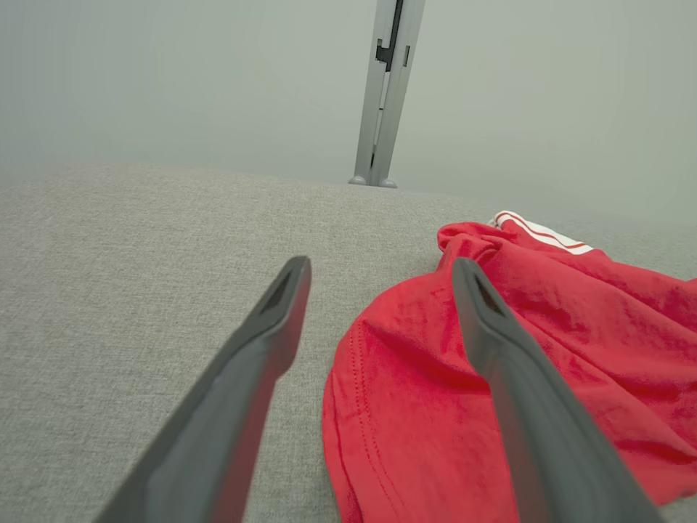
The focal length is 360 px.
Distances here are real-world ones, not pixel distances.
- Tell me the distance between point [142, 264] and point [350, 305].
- 15.0 cm
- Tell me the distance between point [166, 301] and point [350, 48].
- 56.2 cm
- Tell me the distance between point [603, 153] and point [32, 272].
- 99.2 cm
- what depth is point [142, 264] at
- 25.7 cm
